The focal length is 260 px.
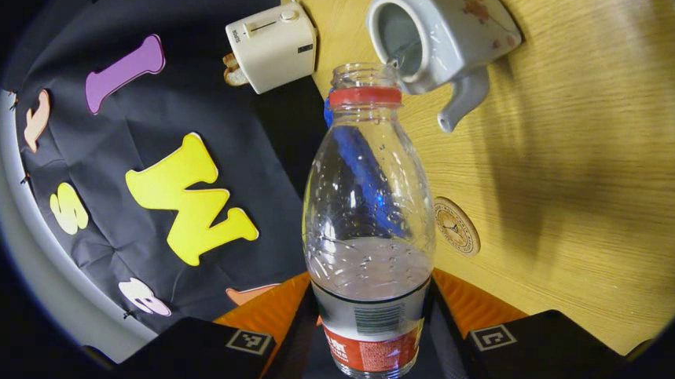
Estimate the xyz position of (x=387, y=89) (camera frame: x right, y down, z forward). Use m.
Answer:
(0.018, -0.043, 0.085)

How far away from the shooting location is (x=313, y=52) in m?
0.41

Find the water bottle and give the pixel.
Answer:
[368,227]

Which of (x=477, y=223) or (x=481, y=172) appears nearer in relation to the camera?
(x=481, y=172)

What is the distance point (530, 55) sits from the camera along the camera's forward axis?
87mm

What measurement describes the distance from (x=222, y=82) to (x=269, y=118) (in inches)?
6.73

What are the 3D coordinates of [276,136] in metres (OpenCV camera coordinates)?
(-0.148, -0.140, 0.579)

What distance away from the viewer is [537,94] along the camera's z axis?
0.10m

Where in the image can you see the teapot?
(441, 38)

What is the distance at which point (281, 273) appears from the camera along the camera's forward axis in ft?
2.18

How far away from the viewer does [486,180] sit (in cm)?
19.6

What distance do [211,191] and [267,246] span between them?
0.22 metres

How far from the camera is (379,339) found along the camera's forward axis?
0.318ft

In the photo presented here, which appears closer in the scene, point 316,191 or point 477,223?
point 316,191

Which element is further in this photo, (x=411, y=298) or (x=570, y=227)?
(x=570, y=227)

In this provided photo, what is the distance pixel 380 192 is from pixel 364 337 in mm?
78

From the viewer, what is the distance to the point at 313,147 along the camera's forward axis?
0.60m

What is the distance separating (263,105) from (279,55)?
0.20 metres

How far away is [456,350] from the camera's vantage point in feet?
0.20
